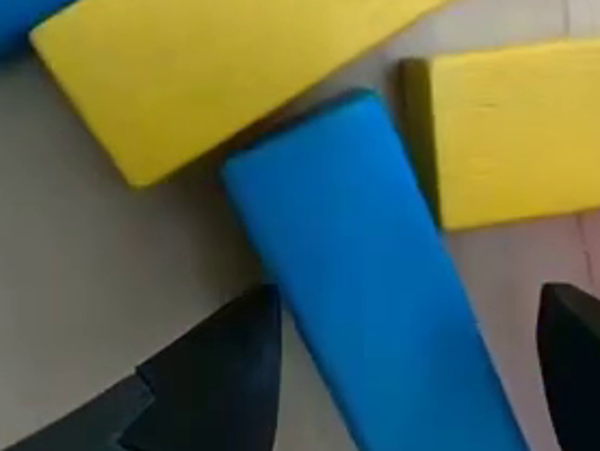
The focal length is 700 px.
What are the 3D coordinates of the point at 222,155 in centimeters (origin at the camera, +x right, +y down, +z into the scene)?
(-1.2, -1.1, 10.8)

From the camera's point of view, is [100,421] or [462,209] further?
[462,209]

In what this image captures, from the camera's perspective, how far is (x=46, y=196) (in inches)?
4.22

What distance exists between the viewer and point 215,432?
7.4cm

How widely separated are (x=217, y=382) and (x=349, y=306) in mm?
26

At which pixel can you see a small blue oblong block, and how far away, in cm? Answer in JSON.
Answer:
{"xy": [384, 326], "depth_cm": 9.6}

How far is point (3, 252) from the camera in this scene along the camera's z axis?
10.8 cm

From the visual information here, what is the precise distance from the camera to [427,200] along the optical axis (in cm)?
10.3

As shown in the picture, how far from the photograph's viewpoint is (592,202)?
10.0 centimetres

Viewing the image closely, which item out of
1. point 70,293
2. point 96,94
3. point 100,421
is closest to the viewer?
point 100,421

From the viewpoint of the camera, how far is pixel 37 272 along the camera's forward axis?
0.360 ft

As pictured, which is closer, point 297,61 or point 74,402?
point 297,61

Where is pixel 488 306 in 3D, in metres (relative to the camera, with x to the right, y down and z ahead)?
(0.032, 0.014, 0.120)

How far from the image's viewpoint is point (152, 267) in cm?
11.2

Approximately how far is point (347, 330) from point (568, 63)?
4.8 centimetres

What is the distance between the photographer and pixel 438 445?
100mm

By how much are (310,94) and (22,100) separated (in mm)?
42
